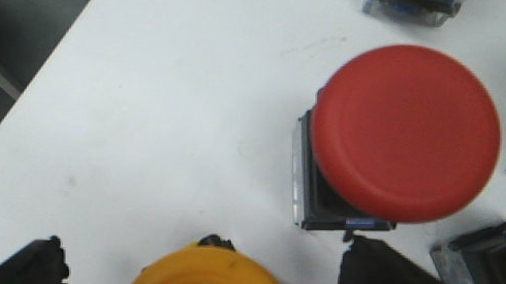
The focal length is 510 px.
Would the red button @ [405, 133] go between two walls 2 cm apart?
no
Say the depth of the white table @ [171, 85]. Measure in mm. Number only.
189
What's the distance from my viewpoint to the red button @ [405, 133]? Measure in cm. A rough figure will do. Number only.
10
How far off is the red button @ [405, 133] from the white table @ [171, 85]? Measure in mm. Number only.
102
